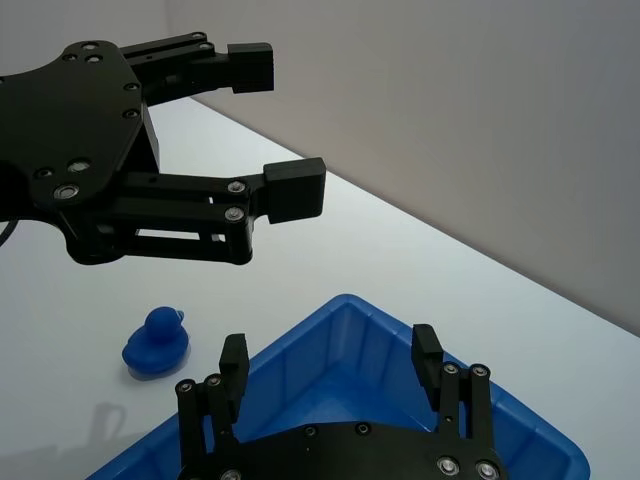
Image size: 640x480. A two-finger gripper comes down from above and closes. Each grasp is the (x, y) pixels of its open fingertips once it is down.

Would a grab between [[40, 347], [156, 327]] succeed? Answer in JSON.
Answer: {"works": false, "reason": "finger_hits_object"}

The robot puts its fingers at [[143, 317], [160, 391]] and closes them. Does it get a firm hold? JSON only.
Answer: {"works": true}

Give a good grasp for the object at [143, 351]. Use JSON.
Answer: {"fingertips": [[105, 353], [208, 338]]}

